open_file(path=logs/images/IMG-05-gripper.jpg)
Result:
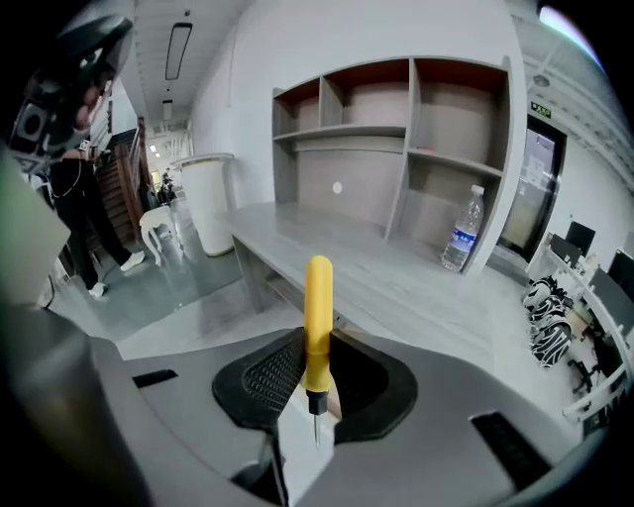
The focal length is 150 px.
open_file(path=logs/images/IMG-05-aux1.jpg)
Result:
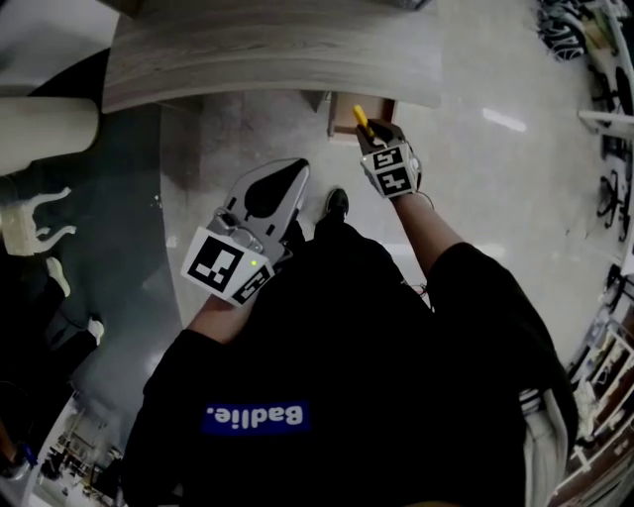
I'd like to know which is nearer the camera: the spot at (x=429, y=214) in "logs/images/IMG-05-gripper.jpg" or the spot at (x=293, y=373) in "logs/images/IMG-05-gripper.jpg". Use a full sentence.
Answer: Comparing how far the spot at (x=429, y=214) in "logs/images/IMG-05-gripper.jpg" and the spot at (x=293, y=373) in "logs/images/IMG-05-gripper.jpg" are from the camera, the nearer is the spot at (x=293, y=373) in "logs/images/IMG-05-gripper.jpg".
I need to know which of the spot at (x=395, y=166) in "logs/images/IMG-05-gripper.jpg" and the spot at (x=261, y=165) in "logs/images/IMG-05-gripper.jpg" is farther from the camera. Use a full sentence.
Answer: Of the pair the spot at (x=395, y=166) in "logs/images/IMG-05-gripper.jpg" and the spot at (x=261, y=165) in "logs/images/IMG-05-gripper.jpg", the one farther out is the spot at (x=261, y=165) in "logs/images/IMG-05-gripper.jpg".
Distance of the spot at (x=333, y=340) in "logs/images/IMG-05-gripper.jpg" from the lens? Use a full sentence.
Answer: The range from the camera to the spot at (x=333, y=340) in "logs/images/IMG-05-gripper.jpg" is 98 millimeters.
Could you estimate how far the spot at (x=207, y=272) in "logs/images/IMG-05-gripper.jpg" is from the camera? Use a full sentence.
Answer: In camera coordinates, the spot at (x=207, y=272) in "logs/images/IMG-05-gripper.jpg" has a depth of 925 millimeters.
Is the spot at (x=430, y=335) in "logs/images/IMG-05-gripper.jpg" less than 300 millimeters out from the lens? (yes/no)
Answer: Yes
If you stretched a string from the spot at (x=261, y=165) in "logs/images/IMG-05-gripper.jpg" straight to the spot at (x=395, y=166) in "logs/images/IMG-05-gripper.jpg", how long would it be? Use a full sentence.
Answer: The Euclidean distance from the spot at (x=261, y=165) in "logs/images/IMG-05-gripper.jpg" to the spot at (x=395, y=166) in "logs/images/IMG-05-gripper.jpg" measures 934 millimeters.
